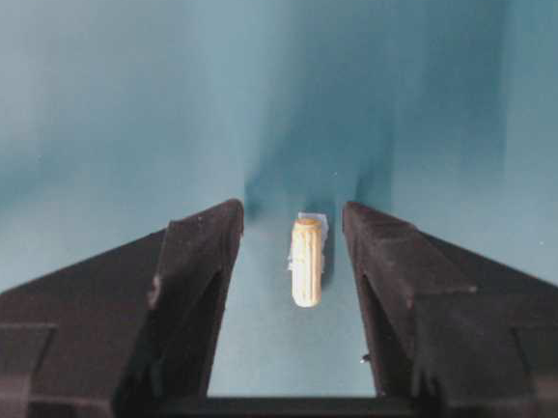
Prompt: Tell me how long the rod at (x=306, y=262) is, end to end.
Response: That's around 2.6cm.

